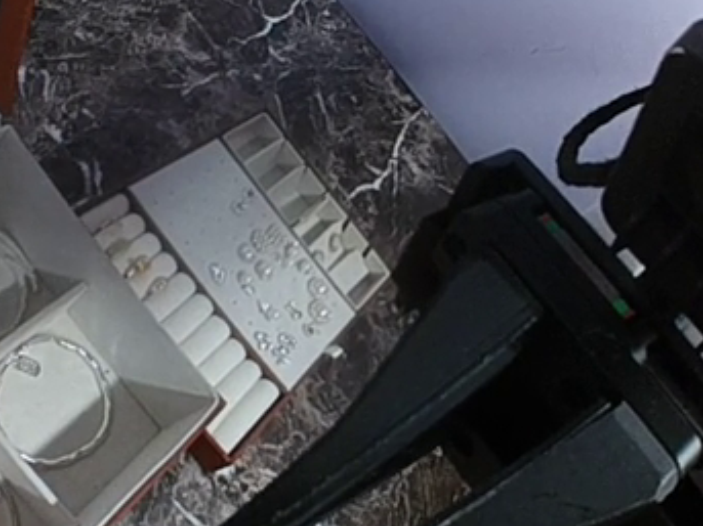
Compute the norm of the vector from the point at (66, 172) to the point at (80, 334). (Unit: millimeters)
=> 101 millimetres
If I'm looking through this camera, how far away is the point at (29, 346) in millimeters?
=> 319 millimetres
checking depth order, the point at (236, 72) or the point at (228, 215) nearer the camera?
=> the point at (228, 215)
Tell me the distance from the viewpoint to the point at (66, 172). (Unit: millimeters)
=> 383 millimetres
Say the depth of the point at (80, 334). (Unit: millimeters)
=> 342 millimetres
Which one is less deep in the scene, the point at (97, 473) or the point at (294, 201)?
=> the point at (97, 473)
